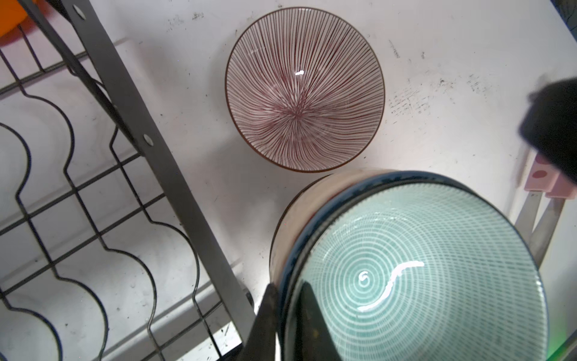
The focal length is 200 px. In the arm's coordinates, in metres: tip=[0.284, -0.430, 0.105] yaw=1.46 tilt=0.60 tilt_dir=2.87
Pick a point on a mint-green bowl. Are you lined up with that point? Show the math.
Mint-green bowl: at (421, 274)
Where the gripper would land, going straight down: (286, 293)
Offset right in the picture ≈ 0.082 m
Offset up in the picture ≈ -0.001 m
Picture right, in the arm's axes = (cos(yaw), sin(yaw)) = (cos(1.46), sin(1.46)) = (0.111, 0.994)
Picture up, in the arm's axes = (-sin(yaw), cos(yaw)) = (-0.994, 0.111)
Move = offset right × picture right + offset up × picture up = 0.082 × (0.111, 0.994) + (-0.001) × (-0.994, 0.111) = (0.010, 0.081) m
Target = tip + move = (0.284, -0.430) + (0.010, 0.081) = (0.294, -0.349) m
Length of the move = √(0.010² + 0.081²) = 0.082 m
Lined up (within 0.02 m)? 0.082 ≥ 0.02, so no
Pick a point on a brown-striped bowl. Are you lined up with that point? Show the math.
Brown-striped bowl: at (304, 89)
Where the gripper would land, going straight down: (286, 293)
Offset right in the picture ≈ 0.026 m
Offset up in the picture ≈ 0.137 m
Picture right, in the arm's axes = (cos(yaw), sin(yaw)) = (cos(1.46), sin(1.46)) = (0.111, 0.994)
Picture up, in the arm's axes = (-sin(yaw), cos(yaw)) = (-0.994, 0.111)
Move = offset right × picture right + offset up × picture up = 0.026 × (0.111, 0.994) + 0.137 × (-0.994, 0.111) = (-0.133, 0.041) m
Target = tip + move = (0.284, -0.430) + (-0.133, 0.041) = (0.151, -0.389) m
Length of the move = √((-0.133)² + 0.041²) = 0.139 m
Lined up (within 0.02 m)? 0.139 ≥ 0.02, so no
